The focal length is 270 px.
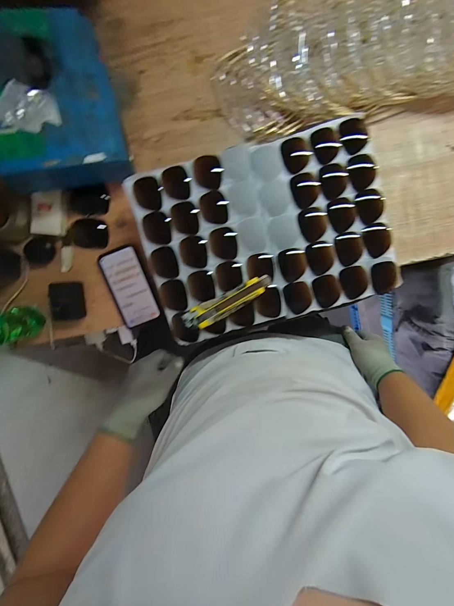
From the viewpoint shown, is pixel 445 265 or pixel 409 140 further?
pixel 445 265

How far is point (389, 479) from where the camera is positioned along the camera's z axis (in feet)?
0.719

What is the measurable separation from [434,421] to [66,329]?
0.692m

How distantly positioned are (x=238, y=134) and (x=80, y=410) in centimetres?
80.7

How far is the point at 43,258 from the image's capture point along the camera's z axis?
1.837 feet

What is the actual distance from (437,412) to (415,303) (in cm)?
41.6

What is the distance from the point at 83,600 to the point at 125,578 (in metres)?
0.031

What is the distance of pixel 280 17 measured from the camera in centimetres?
45.9

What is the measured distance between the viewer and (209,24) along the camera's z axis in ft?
1.691

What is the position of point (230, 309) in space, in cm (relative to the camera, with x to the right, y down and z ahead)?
(0.7, 1.1, 46.0)

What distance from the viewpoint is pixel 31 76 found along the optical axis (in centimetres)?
42.3

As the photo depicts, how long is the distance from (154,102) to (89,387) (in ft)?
2.466

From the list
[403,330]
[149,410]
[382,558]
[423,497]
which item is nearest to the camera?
[382,558]

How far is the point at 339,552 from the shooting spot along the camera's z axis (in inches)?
7.07

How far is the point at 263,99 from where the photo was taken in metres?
0.504

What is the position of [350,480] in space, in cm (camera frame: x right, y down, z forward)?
(10.0, 14.3, 22.2)

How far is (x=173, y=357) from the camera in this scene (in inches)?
19.33

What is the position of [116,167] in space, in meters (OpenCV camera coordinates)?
(-0.207, -0.254, 0.513)

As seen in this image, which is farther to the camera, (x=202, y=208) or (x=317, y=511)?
(x=202, y=208)

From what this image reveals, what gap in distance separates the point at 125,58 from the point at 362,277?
0.592 metres

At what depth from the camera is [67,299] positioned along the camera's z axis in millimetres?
609

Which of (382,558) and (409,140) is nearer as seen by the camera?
(382,558)

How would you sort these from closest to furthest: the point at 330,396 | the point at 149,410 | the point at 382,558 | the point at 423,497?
the point at 382,558, the point at 423,497, the point at 330,396, the point at 149,410
